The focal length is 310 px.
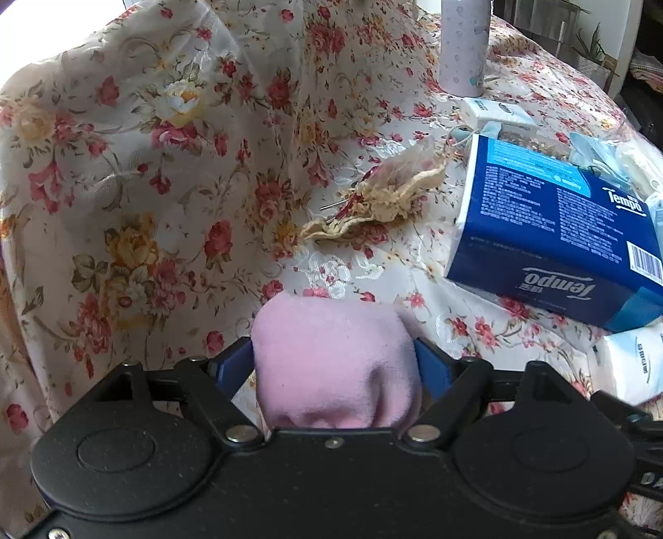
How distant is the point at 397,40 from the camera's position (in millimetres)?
300

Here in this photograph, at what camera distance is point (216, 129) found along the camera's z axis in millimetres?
149

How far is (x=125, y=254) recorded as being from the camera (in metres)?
0.120

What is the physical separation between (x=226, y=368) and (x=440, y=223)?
0.170m

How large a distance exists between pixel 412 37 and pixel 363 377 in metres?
0.444

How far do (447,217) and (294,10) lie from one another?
0.663 ft

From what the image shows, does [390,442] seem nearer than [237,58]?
Yes

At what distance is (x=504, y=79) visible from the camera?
33.4 cm

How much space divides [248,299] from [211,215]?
58 millimetres

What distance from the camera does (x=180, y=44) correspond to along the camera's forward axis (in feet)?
0.411

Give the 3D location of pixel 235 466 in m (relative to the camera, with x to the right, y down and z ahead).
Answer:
(-0.019, 0.038, 0.049)

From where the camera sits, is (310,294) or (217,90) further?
(310,294)

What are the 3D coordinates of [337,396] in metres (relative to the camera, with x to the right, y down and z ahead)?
(0.001, 0.044, 0.102)

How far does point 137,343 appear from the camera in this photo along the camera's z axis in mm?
126

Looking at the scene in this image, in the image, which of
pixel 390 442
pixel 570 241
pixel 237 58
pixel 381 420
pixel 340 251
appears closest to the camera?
pixel 390 442

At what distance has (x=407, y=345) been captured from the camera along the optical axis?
0.119m

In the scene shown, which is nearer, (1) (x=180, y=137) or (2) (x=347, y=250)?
(1) (x=180, y=137)

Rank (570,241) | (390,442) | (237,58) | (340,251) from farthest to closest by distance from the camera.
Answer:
(340,251) → (237,58) → (570,241) → (390,442)

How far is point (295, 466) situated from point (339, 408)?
54 millimetres

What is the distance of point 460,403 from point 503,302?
0.125 meters

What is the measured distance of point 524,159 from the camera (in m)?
0.160

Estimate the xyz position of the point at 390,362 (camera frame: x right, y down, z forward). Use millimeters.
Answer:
(21, 34, 109)

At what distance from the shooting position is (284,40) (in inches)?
6.86
